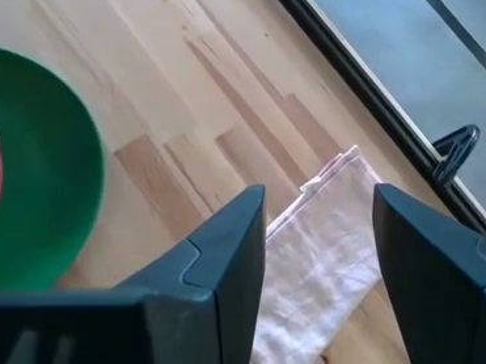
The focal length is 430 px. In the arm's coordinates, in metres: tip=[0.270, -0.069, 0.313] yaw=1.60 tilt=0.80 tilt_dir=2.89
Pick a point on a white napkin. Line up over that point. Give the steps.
White napkin: at (321, 261)
Going straight down, the gripper lands at: (202, 281)
Error right in the image ≈ 0.121 m
Error up in the image ≈ 0.022 m
Image right, in the arm's axes = (cos(yaw), sin(yaw)) = (cos(1.60), sin(1.60)) = (-0.029, 1.000)
Image up, in the arm's axes = (-sin(yaw), cos(yaw)) = (-1.000, -0.029)
Move = error right * image right + error up * image up = 0.121 * (-0.029, 1.000) + 0.022 * (-1.000, -0.029) = (-0.026, 0.120) m
Goal = tip + move = (0.270, -0.069) + (-0.026, 0.120) = (0.244, 0.051) m
Length of the move = sqrt((-0.026)^2 + 0.120^2) = 0.123 m
Already lined up (within 0.02 m)? 0.123 >= 0.02, so no
